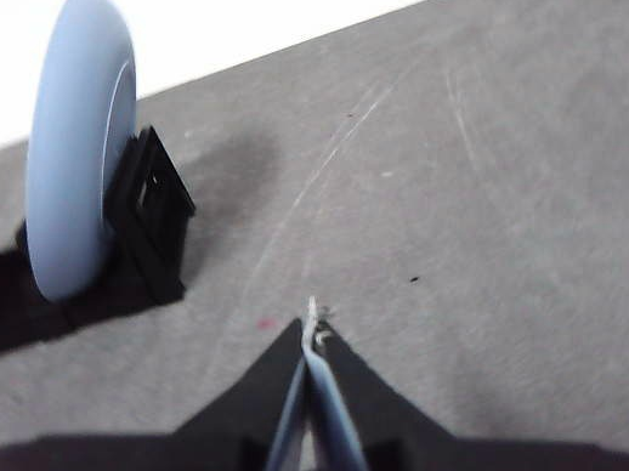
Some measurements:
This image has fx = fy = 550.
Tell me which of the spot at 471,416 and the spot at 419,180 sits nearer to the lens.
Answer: the spot at 471,416
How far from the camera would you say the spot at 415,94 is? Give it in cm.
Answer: 50.2 centimetres
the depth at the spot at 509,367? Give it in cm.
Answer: 24.7 centimetres
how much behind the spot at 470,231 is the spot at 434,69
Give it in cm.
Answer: 20.6 centimetres
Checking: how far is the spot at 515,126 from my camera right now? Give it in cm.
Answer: 40.5 centimetres
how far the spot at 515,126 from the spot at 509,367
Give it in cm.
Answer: 21.9 centimetres
